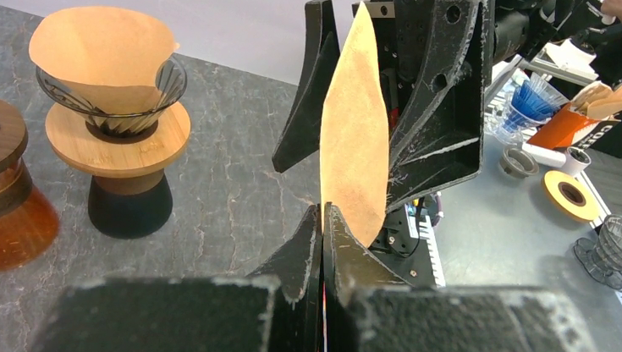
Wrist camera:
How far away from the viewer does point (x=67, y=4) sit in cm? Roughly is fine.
around 67cm
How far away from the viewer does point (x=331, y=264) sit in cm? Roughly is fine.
around 9cm
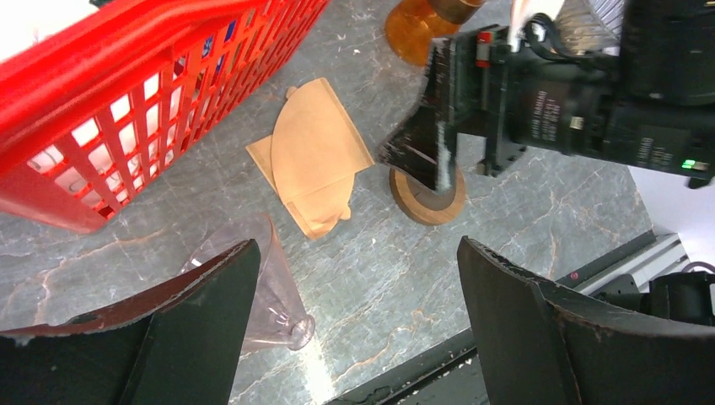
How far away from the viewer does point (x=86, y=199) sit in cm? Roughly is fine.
around 20cm
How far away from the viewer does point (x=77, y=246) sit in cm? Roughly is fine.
around 27cm
